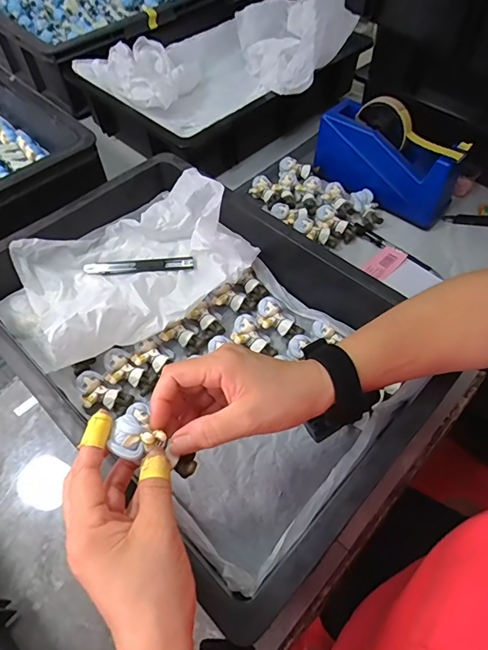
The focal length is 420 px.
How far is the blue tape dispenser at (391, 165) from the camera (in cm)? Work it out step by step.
Edge pixels: (320, 119), (453, 191)
Real size across the view ~ 20.7 cm
Size in pixels = sqrt((453 - 320)**2 + (191 - 119)**2) = 151 px
Depth = focal length * real size / size in pixels = 420 * 20.7 / 151 = 57.6 cm
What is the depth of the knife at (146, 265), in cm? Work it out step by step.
Edge pixels: (83, 270), (195, 262)
Real size across the view ~ 14.0 cm
Size in pixels = sqrt((195 - 83)**2 + (270 - 262)**2) = 112 px
Depth = focal length * real size / size in pixels = 420 * 14.0 / 112 = 52.5 cm
